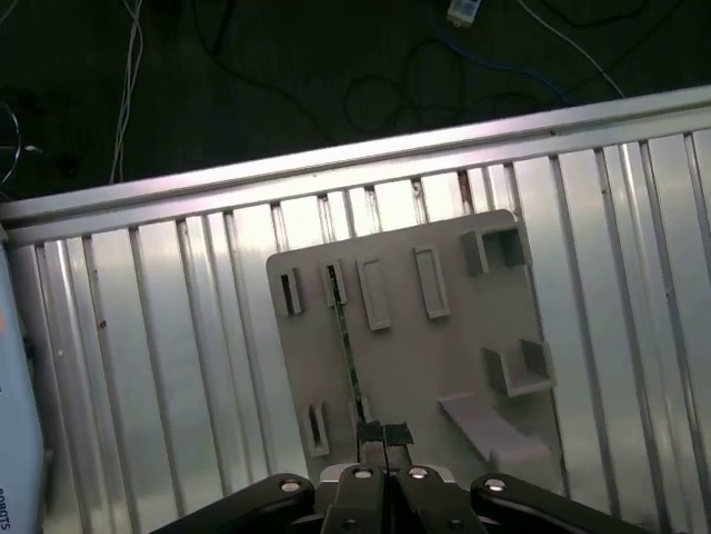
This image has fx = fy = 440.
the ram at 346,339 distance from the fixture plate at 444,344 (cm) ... 8.1
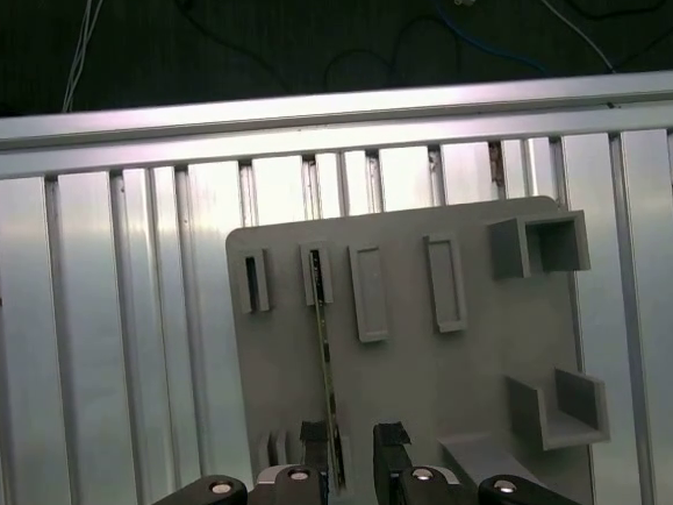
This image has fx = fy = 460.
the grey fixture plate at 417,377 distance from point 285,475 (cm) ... 17.7
